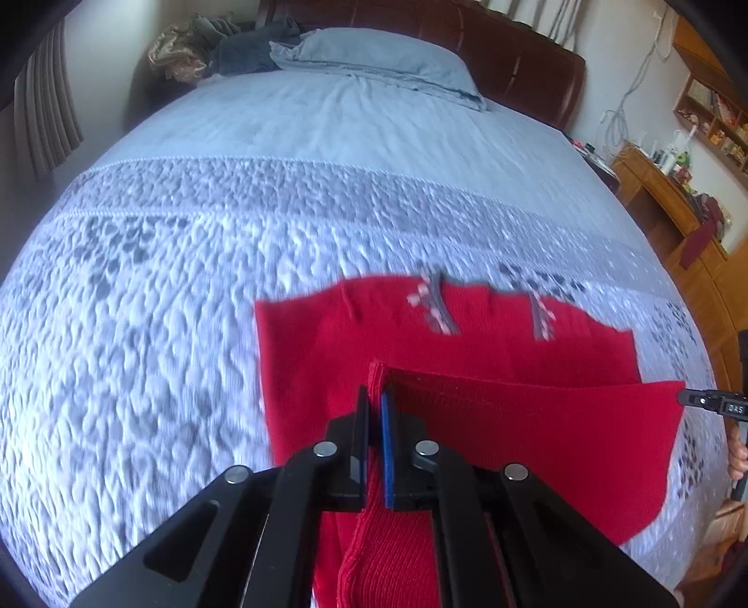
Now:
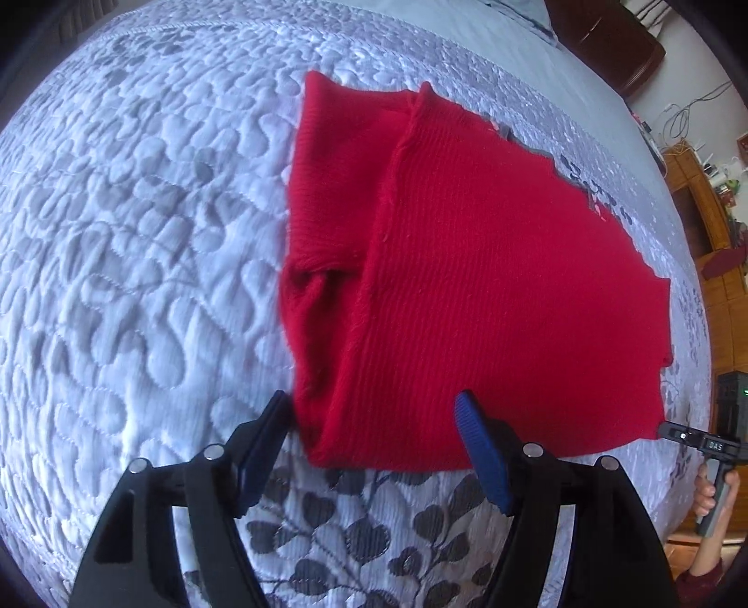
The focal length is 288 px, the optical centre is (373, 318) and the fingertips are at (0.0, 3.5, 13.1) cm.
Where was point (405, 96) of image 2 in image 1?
[340, 291]
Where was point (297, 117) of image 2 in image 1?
[257, 347]
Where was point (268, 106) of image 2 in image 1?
[233, 338]
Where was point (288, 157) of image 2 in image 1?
[260, 390]
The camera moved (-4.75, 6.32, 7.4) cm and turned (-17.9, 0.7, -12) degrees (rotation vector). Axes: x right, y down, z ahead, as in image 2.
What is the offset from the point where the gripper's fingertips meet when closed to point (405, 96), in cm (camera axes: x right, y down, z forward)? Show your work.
Match in image 1: (340, 291)
Lens distortion: too large to triangulate
Depth ≈ 17.8 cm
Right of the camera ≈ 2.6 cm
Down from the camera ≈ -17.7 cm
From the fingertips = (right, down, depth) - fingertips = (2.6, -17.7, 17.8) - (0.0, 3.5, 13.1) = (2.6, -21.2, 4.7) cm
Would closing now pinch that exact spot? no
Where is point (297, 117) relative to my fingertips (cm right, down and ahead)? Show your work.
Match in image 1: (257, 347)
Lens distortion: too large to triangulate
Depth ≈ 15.2 cm
Right of the camera ≈ -5.0 cm
Down from the camera ≈ -13.4 cm
From the fingertips = (right, down, depth) - fingertips = (-5.0, -13.4, 15.2) - (0.0, 3.5, 13.1) = (-5.0, -16.9, 2.1) cm
Would closing now pinch that exact spot? no
